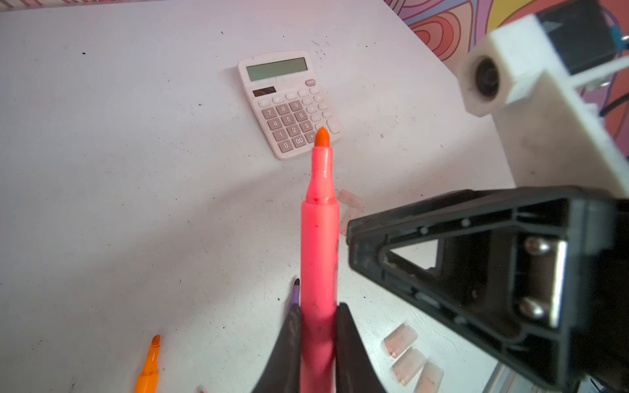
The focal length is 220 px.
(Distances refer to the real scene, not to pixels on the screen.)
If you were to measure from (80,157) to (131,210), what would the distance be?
0.08 meters

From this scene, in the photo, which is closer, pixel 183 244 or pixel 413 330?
pixel 183 244

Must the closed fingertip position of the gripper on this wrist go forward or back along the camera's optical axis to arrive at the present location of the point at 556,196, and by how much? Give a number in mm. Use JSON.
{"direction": "back", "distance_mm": 18}

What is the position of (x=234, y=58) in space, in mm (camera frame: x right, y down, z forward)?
(-136, -207, 362)

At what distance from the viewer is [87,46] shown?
0.30 meters

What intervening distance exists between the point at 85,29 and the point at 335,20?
0.43m

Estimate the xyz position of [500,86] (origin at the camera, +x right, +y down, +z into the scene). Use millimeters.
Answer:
(86, -47, 104)

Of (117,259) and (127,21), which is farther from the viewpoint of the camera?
(127,21)

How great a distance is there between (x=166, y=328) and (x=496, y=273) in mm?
257

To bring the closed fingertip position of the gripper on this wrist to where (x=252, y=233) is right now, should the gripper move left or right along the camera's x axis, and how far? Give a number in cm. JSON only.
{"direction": "left", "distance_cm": 7.5}

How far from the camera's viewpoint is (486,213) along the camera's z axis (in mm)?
85

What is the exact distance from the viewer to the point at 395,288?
9.7 centimetres

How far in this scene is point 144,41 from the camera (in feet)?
1.07

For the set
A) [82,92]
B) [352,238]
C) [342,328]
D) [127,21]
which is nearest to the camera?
[342,328]

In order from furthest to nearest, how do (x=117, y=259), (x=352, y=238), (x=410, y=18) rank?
(x=410, y=18)
(x=117, y=259)
(x=352, y=238)

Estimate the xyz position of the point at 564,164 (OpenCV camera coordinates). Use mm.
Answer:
(112, -12, 100)

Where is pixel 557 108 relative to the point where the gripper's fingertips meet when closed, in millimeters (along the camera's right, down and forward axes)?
(104, -85, 0)

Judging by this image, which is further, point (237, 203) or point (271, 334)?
point (237, 203)

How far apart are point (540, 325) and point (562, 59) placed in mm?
100

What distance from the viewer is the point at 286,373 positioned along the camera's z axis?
6.1 centimetres

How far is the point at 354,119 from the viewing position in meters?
0.38

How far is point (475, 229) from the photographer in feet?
0.29

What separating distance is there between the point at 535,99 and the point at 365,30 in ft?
1.67

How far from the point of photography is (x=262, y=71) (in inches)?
12.51

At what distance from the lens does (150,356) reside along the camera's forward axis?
187mm

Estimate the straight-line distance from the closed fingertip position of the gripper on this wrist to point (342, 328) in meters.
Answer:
0.02

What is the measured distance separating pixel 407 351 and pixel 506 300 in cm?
21.2
